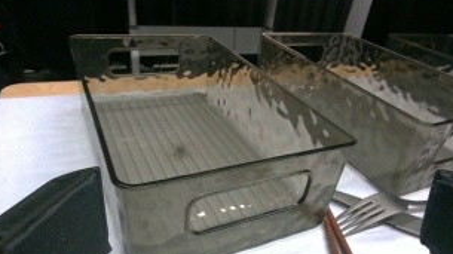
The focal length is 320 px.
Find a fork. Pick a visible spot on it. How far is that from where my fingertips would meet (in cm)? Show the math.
Where the fingertips would meet: pixel (260, 189), depth ≈ 11.4 cm
Fork: pixel (377, 207), depth ≈ 25.2 cm
Ahead = object depth - fingertip depth = 25.2 - 11.4 = 13.8 cm
Right of the fingertips ≈ 10.4 cm
Down from the fingertips ≈ 2.3 cm
Distance = √(ahead² + right² + down²) = √(13.8² + 10.4² + 2.3²) = 17.4 cm
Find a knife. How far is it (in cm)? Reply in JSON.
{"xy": [407, 223], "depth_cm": 26.0}
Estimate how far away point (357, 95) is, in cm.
29.9
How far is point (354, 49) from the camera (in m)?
0.475
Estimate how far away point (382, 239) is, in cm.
24.8
